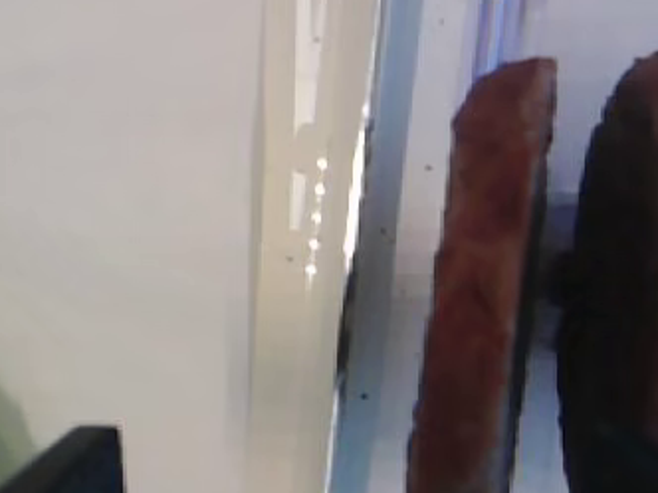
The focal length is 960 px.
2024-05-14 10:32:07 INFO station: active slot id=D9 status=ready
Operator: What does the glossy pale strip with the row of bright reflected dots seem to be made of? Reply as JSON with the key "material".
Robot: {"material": "smooth, shiny material, possibly plastic or metal"}
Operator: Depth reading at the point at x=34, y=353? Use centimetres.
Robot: Close to 22.6 cm.
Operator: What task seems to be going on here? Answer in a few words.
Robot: unclear, perhaps handling the reddish-brown pieces
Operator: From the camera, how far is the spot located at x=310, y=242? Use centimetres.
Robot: Estimated at 22.0 cm.
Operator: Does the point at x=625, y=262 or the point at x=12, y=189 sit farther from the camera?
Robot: The point at x=12, y=189 is deeper.
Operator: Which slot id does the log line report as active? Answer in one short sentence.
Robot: The active slot id is D9.
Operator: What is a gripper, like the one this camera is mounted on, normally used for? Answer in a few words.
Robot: grasping and holding things
